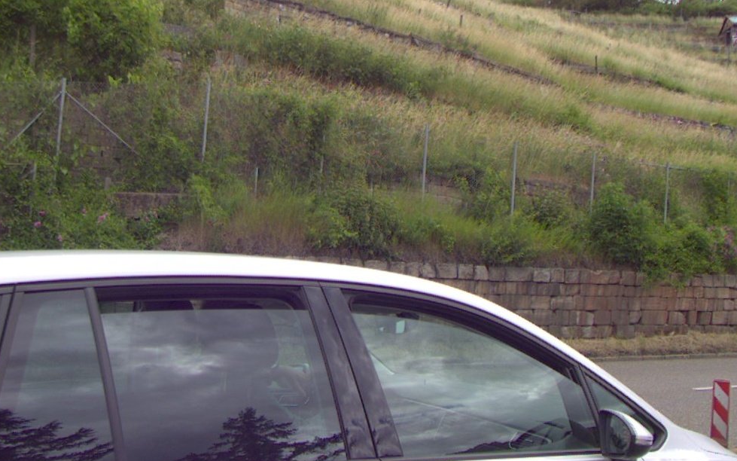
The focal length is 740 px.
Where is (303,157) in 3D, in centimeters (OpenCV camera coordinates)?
(-130, -136, 1447)

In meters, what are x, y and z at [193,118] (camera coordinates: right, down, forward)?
(-3.16, -1.94, 13.20)

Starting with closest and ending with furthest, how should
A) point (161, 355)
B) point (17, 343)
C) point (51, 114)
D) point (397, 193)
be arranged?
point (17, 343)
point (161, 355)
point (51, 114)
point (397, 193)

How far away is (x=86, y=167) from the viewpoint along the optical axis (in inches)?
483

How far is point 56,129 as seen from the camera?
11.8m

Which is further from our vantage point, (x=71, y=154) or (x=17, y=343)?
(x=71, y=154)

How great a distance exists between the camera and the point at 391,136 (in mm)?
17544

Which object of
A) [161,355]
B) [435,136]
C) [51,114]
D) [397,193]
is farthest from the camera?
[435,136]

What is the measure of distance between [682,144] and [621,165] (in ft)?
34.0

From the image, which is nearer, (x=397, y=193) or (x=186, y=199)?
(x=186, y=199)

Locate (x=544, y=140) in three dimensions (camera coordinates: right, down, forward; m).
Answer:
(4.51, -2.22, 20.73)

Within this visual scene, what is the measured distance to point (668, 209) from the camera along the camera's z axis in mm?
22152

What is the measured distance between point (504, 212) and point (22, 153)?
9.36 m

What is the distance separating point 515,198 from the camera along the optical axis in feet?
58.0

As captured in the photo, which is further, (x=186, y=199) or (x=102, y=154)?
(x=102, y=154)

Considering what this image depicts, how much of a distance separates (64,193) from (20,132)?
1141 millimetres

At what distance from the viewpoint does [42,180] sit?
1062 cm

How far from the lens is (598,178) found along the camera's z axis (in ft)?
68.2

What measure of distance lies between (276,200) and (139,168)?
2453mm

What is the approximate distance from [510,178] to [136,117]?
9.61 m

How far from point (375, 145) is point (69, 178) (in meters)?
6.94

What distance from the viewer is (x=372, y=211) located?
1409 cm

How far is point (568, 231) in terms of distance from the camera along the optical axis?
17250 mm
